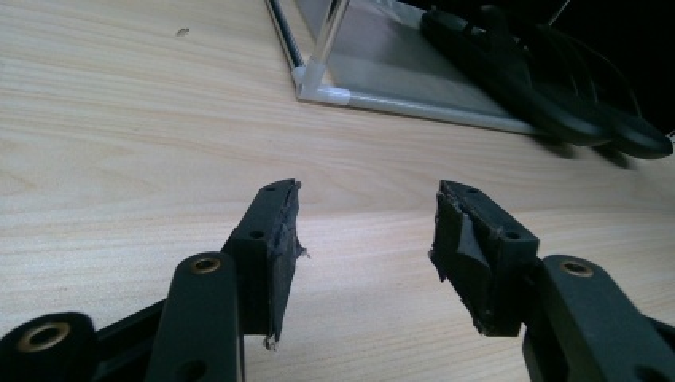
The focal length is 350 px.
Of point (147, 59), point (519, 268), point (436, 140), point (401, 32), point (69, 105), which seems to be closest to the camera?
point (519, 268)

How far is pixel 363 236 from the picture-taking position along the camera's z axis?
170 mm

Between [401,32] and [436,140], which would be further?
[401,32]

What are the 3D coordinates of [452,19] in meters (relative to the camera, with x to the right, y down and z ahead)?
(0.145, -0.215, 0.431)

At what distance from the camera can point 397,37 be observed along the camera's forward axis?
14.82 inches

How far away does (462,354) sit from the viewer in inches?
5.68

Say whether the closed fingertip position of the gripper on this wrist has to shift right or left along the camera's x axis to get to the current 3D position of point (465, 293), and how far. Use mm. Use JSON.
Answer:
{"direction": "right", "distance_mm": 23}

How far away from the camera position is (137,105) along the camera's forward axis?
0.176 meters

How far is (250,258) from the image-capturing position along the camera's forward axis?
0.071m

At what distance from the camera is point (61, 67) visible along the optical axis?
6.92 inches

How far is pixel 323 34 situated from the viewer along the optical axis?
20.7 centimetres

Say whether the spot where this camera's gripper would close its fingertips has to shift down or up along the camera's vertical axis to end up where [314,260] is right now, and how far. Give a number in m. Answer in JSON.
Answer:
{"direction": "down", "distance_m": 0.022}

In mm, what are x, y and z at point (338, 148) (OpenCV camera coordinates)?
(1, -26, 211)

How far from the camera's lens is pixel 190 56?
0.732ft

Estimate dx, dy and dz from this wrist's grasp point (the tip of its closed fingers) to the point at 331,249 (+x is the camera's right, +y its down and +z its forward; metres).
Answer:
(-0.012, 0.019, 0.044)

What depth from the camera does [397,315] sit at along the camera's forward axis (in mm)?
146

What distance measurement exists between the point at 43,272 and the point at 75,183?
39mm

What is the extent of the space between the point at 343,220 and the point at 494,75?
258 mm

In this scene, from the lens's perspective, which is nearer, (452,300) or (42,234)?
(42,234)

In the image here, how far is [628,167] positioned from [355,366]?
1.353ft

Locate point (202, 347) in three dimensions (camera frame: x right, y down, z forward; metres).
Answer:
(-0.019, 0.022, 0.049)

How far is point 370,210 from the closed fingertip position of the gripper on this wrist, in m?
0.071

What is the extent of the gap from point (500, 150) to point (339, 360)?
0.237 meters

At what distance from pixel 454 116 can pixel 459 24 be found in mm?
202

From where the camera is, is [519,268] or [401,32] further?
[401,32]

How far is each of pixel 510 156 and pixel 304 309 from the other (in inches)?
9.22

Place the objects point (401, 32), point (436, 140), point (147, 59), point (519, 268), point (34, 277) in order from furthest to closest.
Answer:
point (401, 32) > point (436, 140) > point (147, 59) > point (34, 277) > point (519, 268)
